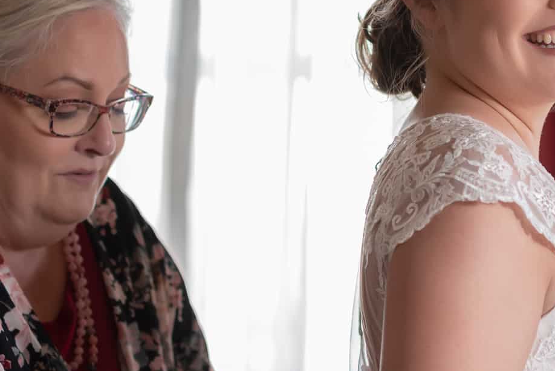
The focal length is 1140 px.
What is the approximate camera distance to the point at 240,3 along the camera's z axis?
2.89m

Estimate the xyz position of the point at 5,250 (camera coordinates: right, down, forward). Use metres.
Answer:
(-0.45, 0.11, 1.94)

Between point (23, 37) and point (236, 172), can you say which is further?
point (236, 172)

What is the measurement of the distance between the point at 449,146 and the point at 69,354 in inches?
37.3

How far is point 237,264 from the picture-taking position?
2.95 metres

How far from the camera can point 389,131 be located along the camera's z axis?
2.88 meters

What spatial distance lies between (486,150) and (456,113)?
0.13m

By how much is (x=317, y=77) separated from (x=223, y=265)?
21.2 inches

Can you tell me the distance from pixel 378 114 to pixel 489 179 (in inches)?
67.6

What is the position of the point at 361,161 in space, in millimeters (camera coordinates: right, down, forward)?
(212, -60, 2888)

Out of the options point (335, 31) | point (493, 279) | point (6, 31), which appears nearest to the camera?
point (493, 279)

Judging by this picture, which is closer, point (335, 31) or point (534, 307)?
point (534, 307)

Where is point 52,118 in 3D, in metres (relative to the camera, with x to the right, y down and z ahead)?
(-0.36, -0.11, 1.83)

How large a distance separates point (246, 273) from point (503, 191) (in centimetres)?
183

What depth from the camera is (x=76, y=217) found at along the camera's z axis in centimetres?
188

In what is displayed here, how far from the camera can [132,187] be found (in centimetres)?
300

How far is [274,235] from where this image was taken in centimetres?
294

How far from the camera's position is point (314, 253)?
2926mm

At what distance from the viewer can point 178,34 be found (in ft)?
9.54

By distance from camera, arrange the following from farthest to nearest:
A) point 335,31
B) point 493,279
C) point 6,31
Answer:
point 335,31 > point 6,31 > point 493,279

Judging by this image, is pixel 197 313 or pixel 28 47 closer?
pixel 28 47

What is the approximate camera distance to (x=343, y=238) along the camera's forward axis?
2.92 metres

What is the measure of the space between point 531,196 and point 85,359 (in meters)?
1.00
